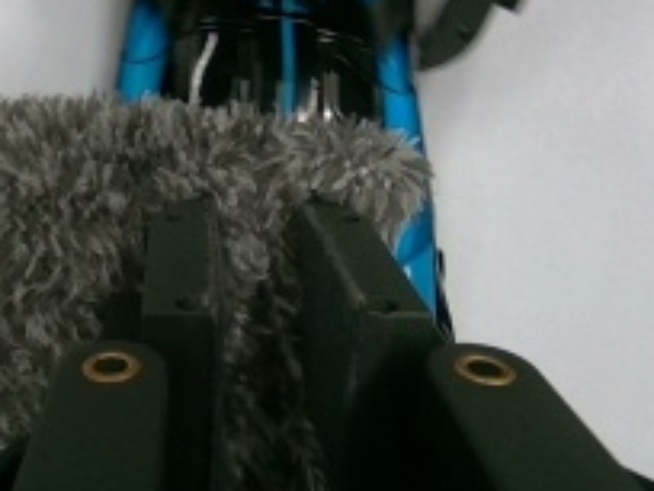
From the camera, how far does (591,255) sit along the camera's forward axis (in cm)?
17.4

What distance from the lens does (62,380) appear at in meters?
0.064

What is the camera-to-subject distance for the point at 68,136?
4.11 inches

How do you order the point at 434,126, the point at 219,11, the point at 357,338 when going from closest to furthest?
the point at 357,338 → the point at 219,11 → the point at 434,126

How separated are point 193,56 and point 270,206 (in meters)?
0.057

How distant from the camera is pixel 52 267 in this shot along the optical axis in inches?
3.74

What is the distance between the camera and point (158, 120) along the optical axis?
104 mm

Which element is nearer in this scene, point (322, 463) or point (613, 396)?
point (322, 463)

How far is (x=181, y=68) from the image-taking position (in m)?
0.140

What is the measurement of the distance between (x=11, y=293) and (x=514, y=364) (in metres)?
0.066

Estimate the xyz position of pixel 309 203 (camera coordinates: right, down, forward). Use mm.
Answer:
(-3, -6, 99)

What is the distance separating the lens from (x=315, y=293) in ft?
0.294

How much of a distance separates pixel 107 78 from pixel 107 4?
22mm

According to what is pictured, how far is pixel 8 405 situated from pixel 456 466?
0.190 feet

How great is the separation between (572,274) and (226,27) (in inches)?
3.77

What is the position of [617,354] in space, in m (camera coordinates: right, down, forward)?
(0.061, 0.023, 0.167)

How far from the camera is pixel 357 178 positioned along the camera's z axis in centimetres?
10.3

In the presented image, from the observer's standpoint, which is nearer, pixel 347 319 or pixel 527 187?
pixel 347 319

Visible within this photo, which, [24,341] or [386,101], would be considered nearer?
[24,341]

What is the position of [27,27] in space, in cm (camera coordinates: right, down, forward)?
(-7.2, -5.3, 15.6)

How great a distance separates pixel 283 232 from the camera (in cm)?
9.9

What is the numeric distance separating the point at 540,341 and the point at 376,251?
8.7cm

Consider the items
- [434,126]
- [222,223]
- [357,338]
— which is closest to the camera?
[357,338]
